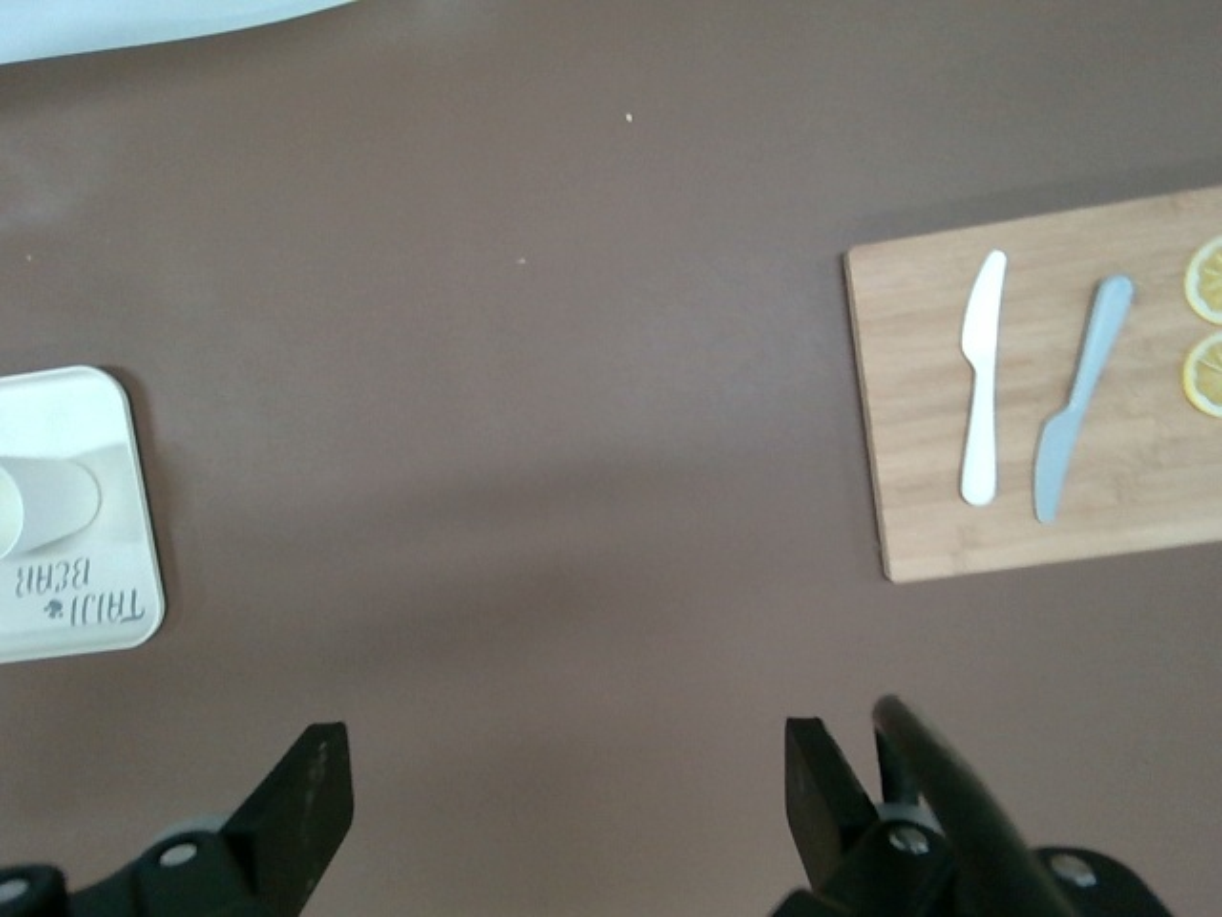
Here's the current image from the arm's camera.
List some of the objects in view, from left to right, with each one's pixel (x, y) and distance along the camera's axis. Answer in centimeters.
white cup: [42, 501], 51.5 cm
white tray: [98, 587], 57.7 cm
white plastic knife: [982, 318], 50.1 cm
light blue plastic knife: [1114, 298], 49.6 cm
wooden cutting board: [1146, 472], 50.7 cm

